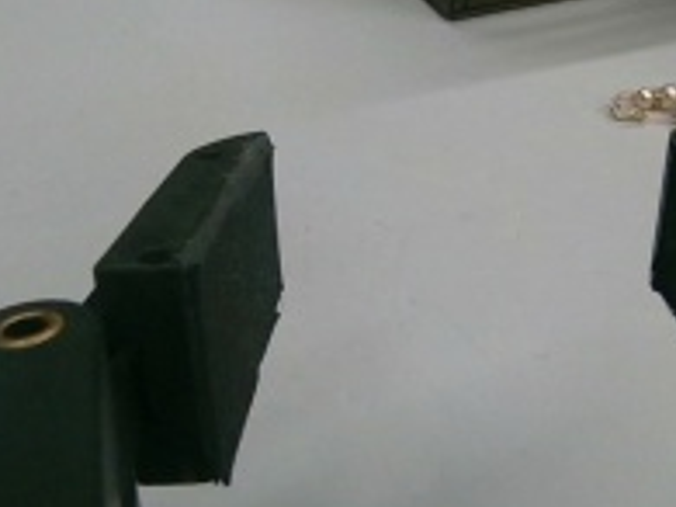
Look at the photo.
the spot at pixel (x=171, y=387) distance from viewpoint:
8.4 cm
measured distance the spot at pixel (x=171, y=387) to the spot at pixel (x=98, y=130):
18.4 cm
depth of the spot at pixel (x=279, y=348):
19.4 cm
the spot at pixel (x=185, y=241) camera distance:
8.5 cm
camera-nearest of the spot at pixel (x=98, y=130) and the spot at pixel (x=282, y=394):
the spot at pixel (x=282, y=394)
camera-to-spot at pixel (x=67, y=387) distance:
7.1 cm
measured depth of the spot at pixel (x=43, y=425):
6.7 cm
